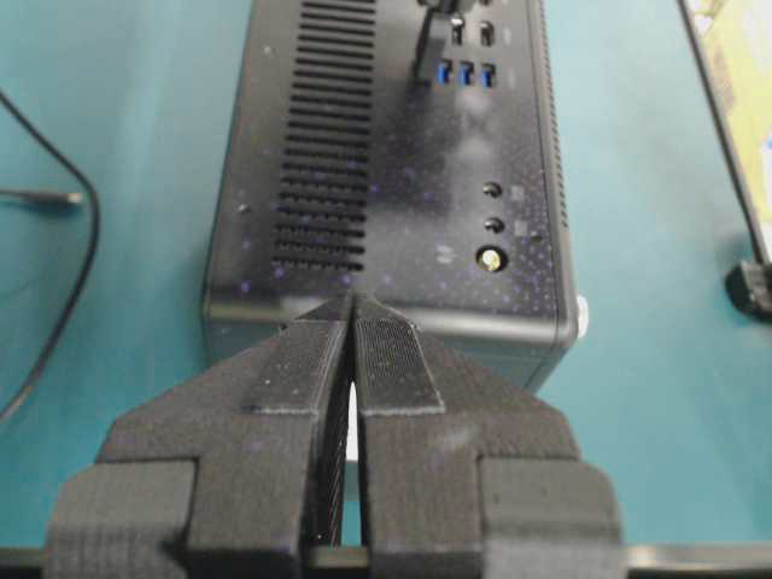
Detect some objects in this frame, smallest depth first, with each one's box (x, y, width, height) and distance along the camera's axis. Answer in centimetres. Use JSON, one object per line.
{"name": "black cable", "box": [0, 189, 83, 20], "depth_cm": 45.5}
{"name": "black plastic clamp", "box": [726, 261, 46, 60], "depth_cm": 48.4}

